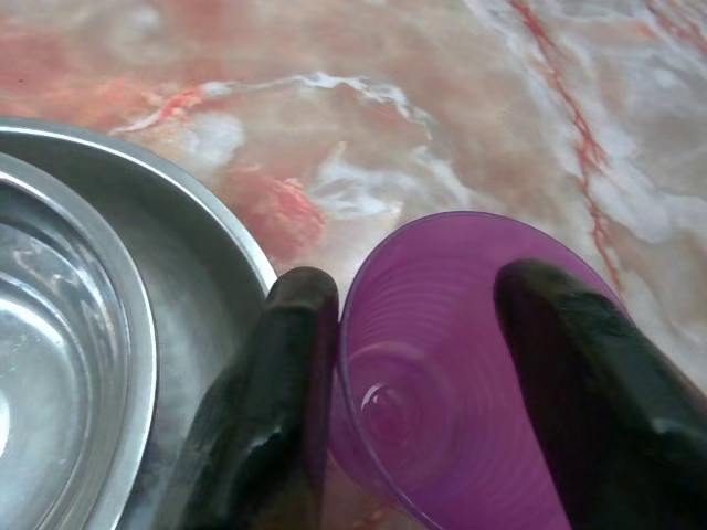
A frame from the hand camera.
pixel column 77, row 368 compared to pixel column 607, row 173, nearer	pixel column 77, row 368
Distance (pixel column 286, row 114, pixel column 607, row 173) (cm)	19.0
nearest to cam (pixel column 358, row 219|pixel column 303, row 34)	pixel column 358, row 219
